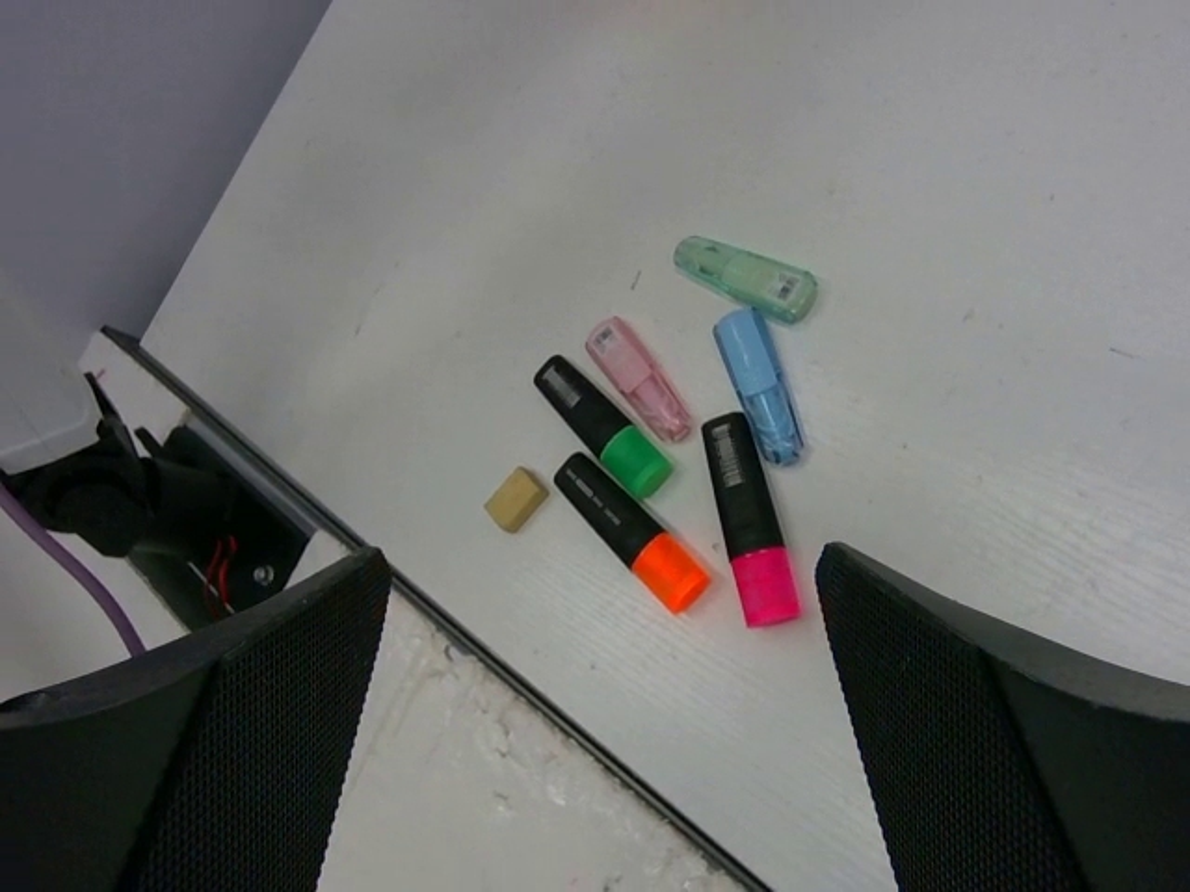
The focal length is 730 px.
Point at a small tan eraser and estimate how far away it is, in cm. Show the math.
Position in the image: (517, 497)
Edges: (496, 523), (535, 478)
Apparent span = sqrt((535 - 496)**2 + (523 - 478)**2) = 60 px
Real span ~ 3.4 cm
Depth = focal length * real span / apparent span = 730 * 3.4 / 60 = 41.4 cm
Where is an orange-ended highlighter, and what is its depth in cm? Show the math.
Position in the image: (629, 530)
Edges: (612, 548), (647, 514)
Apparent span = sqrt((647 - 612)**2 + (548 - 514)**2) = 49 px
Real span ~ 2.5 cm
Depth = focal length * real span / apparent span = 730 * 2.5 / 49 = 37.2 cm
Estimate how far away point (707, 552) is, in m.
0.364
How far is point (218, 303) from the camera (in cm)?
62.5
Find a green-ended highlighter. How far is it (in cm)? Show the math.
Position in the image: (638, 465)
Edges: (584, 443), (618, 409)
Apparent span = sqrt((618 - 584)**2 + (443 - 409)**2) = 48 px
Real span ~ 2.6 cm
Depth = focal length * real span / apparent span = 730 * 2.6 / 48 = 39.5 cm
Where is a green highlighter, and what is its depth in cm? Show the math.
Position in the image: (763, 283)
Edges: (736, 301), (752, 253)
Apparent span = sqrt((752 - 736)**2 + (301 - 253)**2) = 51 px
Real span ~ 2.6 cm
Depth = focal length * real span / apparent span = 730 * 2.6 / 51 = 37.2 cm
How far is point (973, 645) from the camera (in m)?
0.089
